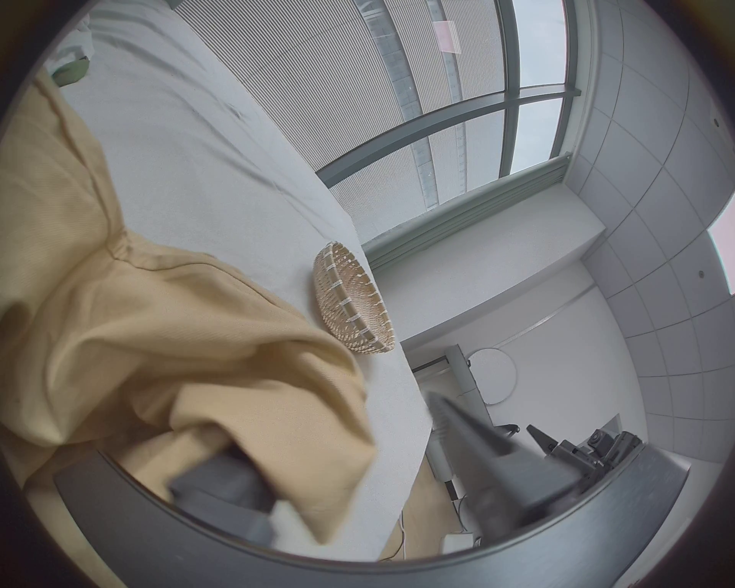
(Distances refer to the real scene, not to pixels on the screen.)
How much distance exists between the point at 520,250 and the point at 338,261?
1961mm

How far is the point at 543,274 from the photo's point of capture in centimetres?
170.7

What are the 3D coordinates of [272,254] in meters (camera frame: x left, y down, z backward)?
(0.160, -0.067, -0.313)

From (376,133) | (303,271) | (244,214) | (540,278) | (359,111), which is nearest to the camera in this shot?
(244,214)

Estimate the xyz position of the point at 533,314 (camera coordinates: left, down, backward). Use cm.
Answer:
(-209.2, 25.5, -203.6)

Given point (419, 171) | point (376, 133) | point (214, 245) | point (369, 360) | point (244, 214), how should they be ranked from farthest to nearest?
1. point (419, 171)
2. point (376, 133)
3. point (369, 360)
4. point (244, 214)
5. point (214, 245)

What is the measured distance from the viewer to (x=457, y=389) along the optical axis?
81.87 inches

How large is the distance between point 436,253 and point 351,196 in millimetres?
1016

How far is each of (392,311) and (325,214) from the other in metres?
1.259

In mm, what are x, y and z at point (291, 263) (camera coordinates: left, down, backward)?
(142, -58, -360)

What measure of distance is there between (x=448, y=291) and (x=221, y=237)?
181.3 centimetres

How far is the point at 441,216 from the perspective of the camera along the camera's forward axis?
161.9cm

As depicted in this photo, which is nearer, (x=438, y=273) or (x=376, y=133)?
(x=376, y=133)

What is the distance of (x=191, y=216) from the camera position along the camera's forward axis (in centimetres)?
17.9

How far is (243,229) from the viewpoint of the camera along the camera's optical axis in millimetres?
265

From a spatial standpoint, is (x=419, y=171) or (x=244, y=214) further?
(x=419, y=171)

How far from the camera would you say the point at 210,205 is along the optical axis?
0.699 feet

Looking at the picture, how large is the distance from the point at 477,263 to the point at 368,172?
127.6 cm

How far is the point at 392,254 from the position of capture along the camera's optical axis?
1.845 m

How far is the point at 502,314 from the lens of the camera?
2.162 m

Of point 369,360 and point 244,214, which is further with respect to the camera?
point 369,360

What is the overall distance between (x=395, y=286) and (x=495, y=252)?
41.02 inches

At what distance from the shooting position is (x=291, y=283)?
0.328 m
